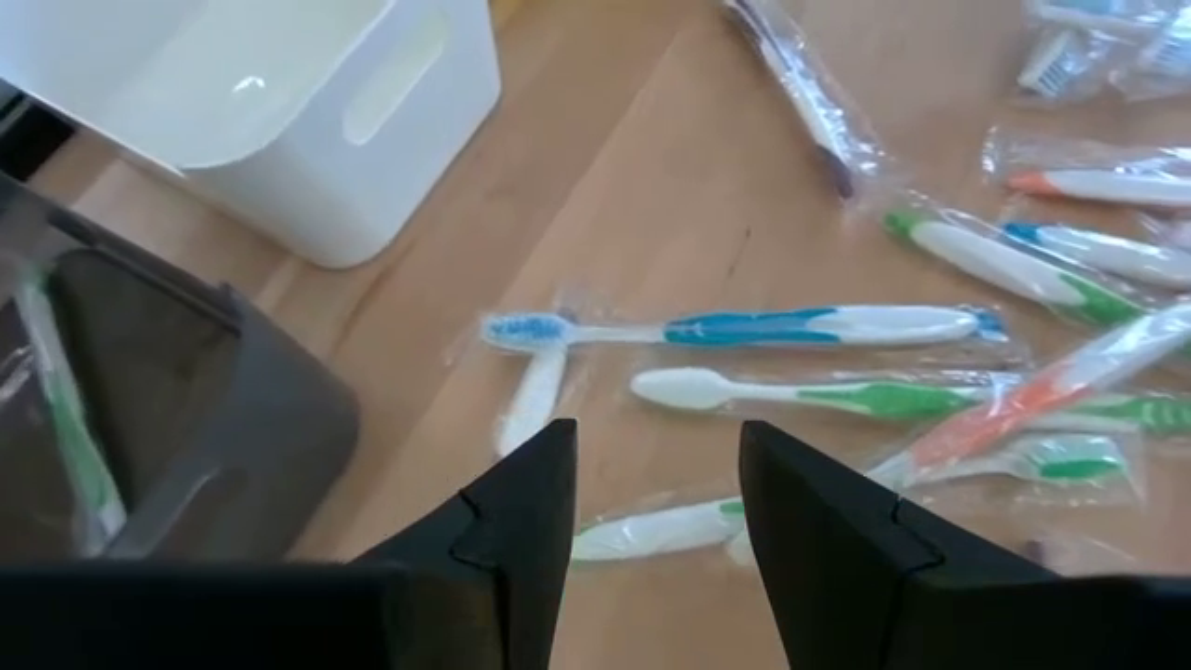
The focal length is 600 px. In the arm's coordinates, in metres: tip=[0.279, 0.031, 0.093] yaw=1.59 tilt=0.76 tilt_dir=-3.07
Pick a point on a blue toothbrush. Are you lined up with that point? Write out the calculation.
Blue toothbrush: pixel (747, 326)
Where the gripper would land if lowered straight down: (649, 516)
Offset right in the picture: about 0.036 m
Offset up in the picture: about 0.063 m
Picture right, in the arm's axes = (cos(yaw), sin(yaw)) = (cos(1.59), sin(1.59)) = (-0.019, 1.000)
Picture up, in the arm's axes = (-sin(yaw), cos(yaw)) = (-1.000, -0.019)
Move = offset right * picture right + offset up * picture up = 0.036 * (-0.019, 1.000) + 0.063 * (-1.000, -0.019) = (-0.064, 0.035) m
Target = tip + move = (0.279, 0.031) + (-0.064, 0.035) = (0.215, 0.066) m
Length of the move = sqrt((-0.064)^2 + 0.035^2) = 0.073 m
Lined up (within 0.02 m)? 0.073 >= 0.02, so no
